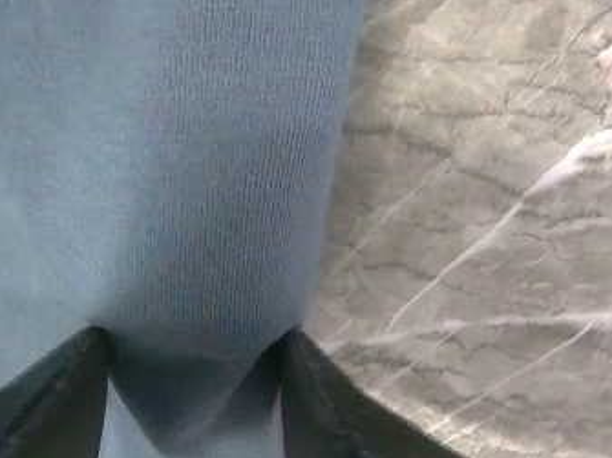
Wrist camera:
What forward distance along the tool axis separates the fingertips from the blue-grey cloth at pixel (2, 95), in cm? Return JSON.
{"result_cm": 2.7}
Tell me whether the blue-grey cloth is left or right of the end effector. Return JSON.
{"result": "left"}
